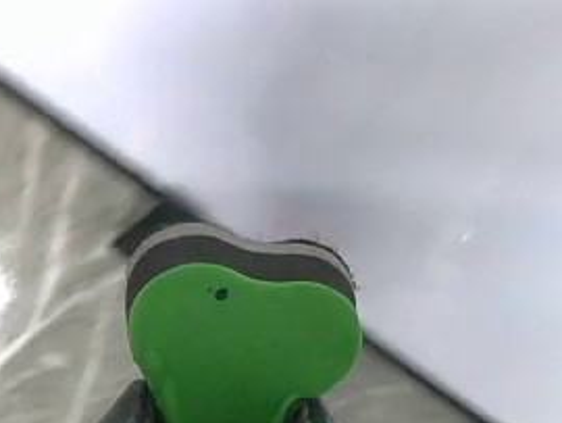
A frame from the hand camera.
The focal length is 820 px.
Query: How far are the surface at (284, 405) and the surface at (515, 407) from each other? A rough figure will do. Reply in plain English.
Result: 161 mm
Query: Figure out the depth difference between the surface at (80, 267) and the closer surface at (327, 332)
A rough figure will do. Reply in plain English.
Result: The surface at (80, 267) is 133 mm farther back.
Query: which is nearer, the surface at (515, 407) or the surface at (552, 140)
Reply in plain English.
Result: The nearer one is the surface at (552, 140).
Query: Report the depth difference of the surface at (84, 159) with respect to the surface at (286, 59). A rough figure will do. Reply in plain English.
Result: 55 mm behind.
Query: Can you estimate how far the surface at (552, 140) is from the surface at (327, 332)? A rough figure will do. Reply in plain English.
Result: I get 98 mm.
